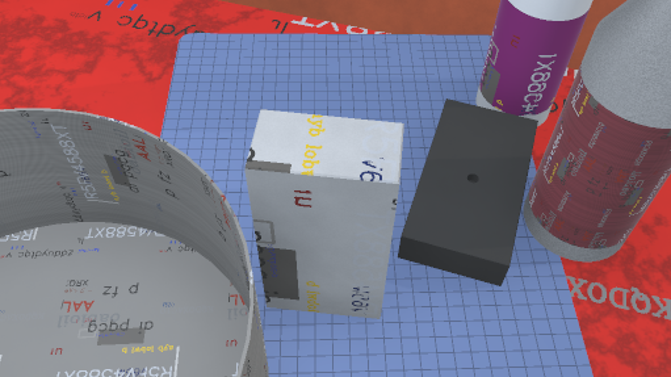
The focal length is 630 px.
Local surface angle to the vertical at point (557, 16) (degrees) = 0
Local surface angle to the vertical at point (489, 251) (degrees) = 89
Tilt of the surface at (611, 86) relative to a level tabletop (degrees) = 90
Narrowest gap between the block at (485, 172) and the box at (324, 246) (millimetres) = 11
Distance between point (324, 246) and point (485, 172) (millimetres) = 144
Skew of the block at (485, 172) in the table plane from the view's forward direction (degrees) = 18
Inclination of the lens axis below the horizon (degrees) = 51
